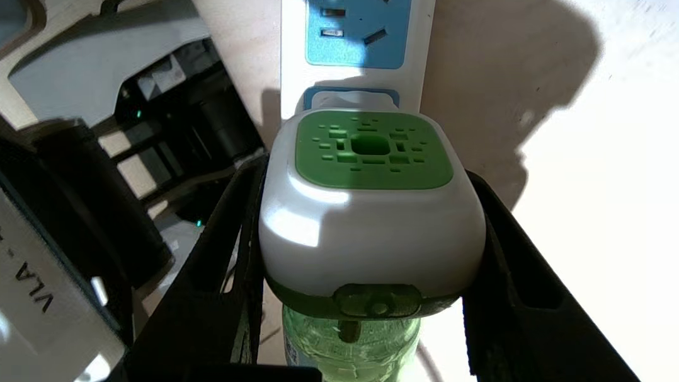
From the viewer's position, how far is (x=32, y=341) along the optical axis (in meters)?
0.243

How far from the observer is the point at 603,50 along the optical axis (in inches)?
6.85

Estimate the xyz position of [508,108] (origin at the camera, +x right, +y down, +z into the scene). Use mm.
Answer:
(78, -38, 188)

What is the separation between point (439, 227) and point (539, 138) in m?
0.131

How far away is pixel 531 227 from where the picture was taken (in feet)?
0.677

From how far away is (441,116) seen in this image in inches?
7.66

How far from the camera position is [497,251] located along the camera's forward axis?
0.298 feet

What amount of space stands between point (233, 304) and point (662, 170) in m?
0.202

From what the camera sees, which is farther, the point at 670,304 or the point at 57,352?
the point at 57,352

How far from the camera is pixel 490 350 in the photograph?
0.088m

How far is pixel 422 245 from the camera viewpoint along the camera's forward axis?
0.085m

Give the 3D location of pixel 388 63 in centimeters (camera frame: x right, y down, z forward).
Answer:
(1.7, -4.5, 14.2)

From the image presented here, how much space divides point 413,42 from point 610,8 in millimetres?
94

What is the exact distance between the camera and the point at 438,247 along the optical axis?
3.39 inches

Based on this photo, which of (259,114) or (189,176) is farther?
(189,176)

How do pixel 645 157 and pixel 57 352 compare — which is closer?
pixel 645 157

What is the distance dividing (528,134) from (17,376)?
0.313 m
